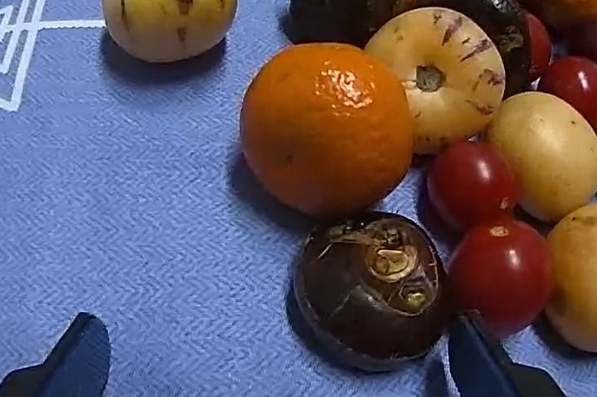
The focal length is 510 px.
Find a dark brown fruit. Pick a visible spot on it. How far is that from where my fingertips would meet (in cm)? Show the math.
Where the fingertips would meet: pixel (281, 315), depth ≈ 13.1 cm
Dark brown fruit: pixel (369, 278), depth ≈ 11.4 cm
Forward = object depth - fingertip depth = 11.4 - 13.1 = -1.7 cm
Right of the fingertips ≈ 2.0 cm
Down from the fingertips ≈ -1.3 cm
Distance = √(forward² + right² + down²) = √((-1.7)² + 2.0² + (-1.3)²) = 2.9 cm
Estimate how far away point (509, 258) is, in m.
0.117
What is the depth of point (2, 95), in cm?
15.0
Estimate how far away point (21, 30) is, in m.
0.166
